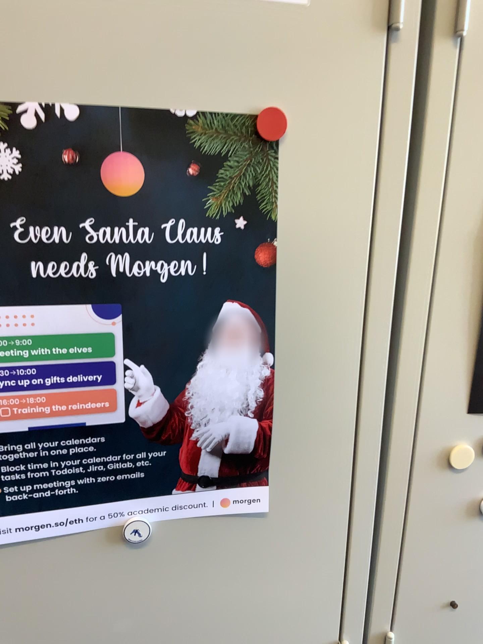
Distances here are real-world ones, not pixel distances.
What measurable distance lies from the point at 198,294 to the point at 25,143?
204 mm

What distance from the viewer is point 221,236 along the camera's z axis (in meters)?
0.52

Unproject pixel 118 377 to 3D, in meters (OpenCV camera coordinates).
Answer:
(-0.12, 0.06, 0.52)

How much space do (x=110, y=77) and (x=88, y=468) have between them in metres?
0.37

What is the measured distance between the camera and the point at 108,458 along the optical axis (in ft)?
1.79

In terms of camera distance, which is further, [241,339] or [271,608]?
[271,608]

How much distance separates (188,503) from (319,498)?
16 cm

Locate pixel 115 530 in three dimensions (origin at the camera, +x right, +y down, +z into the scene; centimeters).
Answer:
(-13, 23, 58)

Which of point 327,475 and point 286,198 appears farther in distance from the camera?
point 327,475

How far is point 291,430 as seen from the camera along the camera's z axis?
602 mm

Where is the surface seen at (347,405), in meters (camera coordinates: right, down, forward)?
(0.12, 0.10, 0.61)

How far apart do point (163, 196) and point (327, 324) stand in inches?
8.6

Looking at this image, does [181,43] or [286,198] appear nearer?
[181,43]

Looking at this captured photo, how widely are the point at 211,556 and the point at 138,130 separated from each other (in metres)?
0.46

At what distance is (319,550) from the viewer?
0.65m

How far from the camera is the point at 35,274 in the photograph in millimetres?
491

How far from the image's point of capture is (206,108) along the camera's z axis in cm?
49

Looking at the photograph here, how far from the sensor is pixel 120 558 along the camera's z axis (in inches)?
23.2

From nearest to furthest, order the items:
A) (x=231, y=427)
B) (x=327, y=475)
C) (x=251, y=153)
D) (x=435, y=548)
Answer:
(x=251, y=153) < (x=231, y=427) < (x=327, y=475) < (x=435, y=548)

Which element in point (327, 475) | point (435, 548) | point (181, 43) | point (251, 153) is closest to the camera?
point (181, 43)

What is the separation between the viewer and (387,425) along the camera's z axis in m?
0.63

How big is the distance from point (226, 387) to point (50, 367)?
0.17 meters

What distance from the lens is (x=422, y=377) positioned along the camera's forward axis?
2.06 feet
